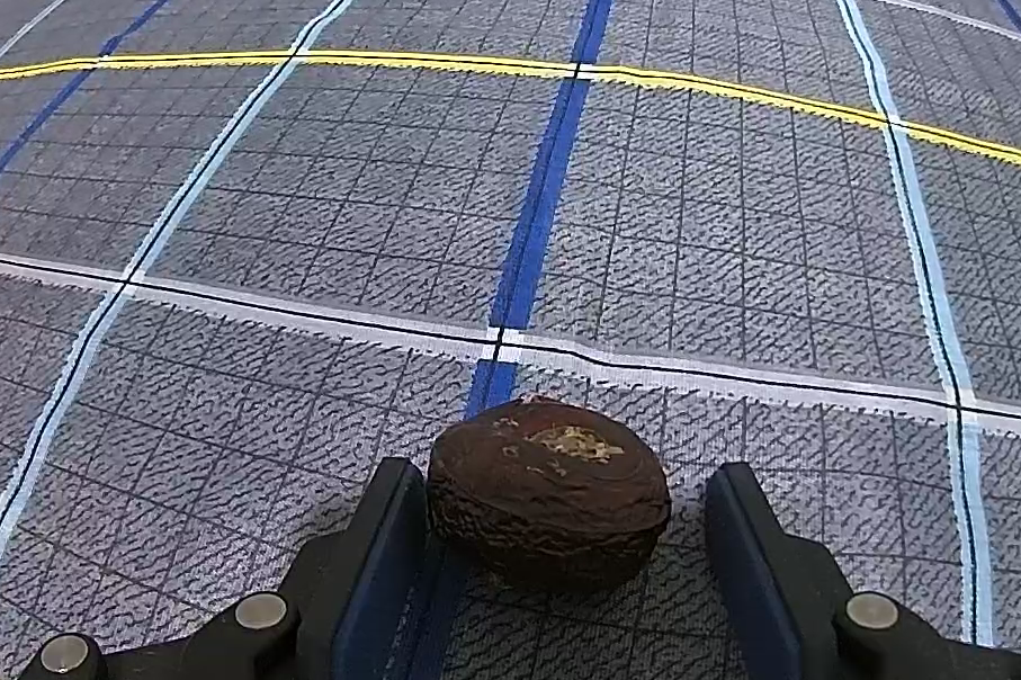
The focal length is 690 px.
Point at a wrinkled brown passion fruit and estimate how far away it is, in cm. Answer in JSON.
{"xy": [549, 495], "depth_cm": 10.3}
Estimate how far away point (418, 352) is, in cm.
14.5
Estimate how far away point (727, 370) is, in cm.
14.3
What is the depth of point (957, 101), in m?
0.22
